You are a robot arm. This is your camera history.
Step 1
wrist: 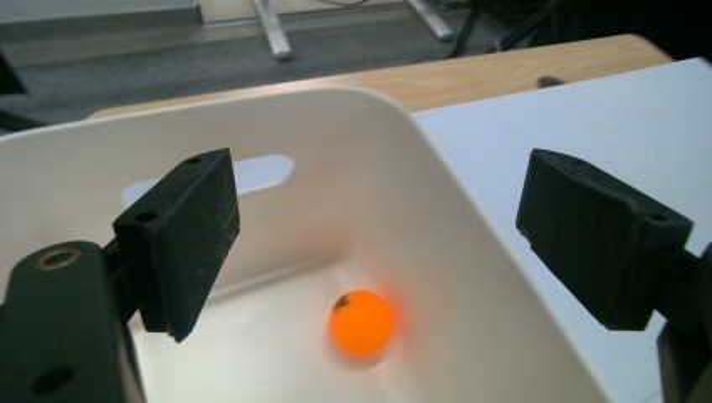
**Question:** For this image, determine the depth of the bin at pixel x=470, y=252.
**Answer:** It's 5.6 in away.

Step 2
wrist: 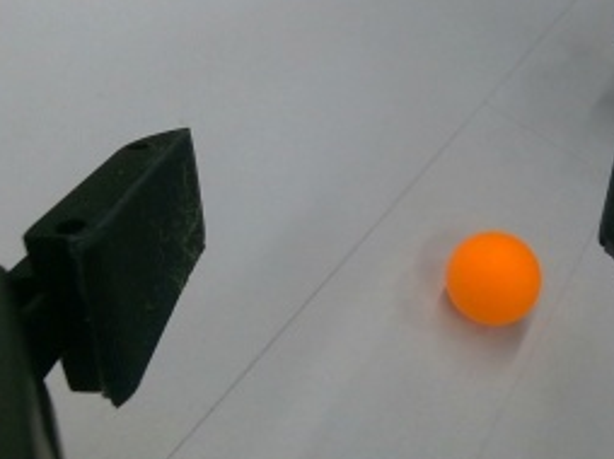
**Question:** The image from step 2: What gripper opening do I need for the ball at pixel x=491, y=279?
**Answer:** My estimate is 1.5 in.

